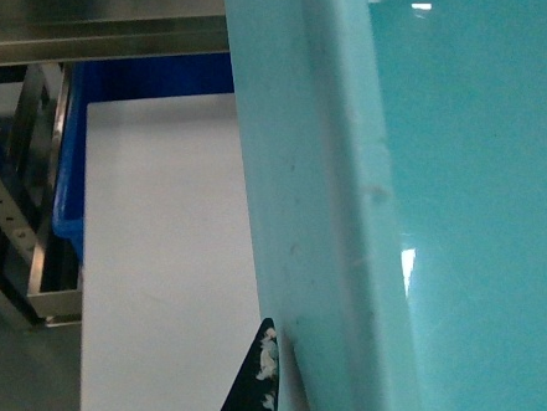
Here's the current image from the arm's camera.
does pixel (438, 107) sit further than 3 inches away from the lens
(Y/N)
Y
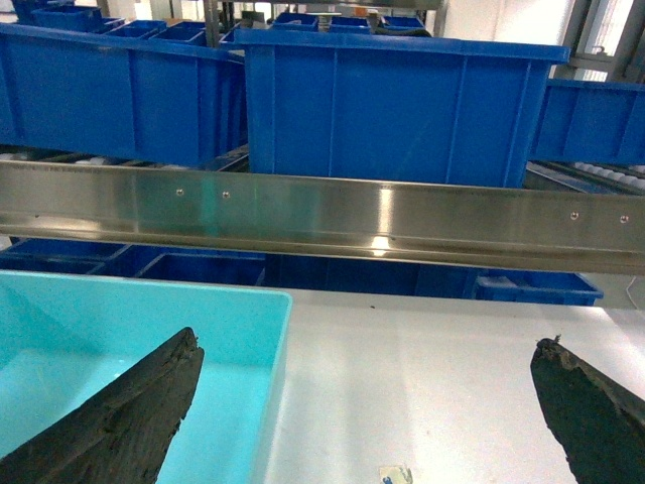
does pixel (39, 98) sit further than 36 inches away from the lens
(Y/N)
N
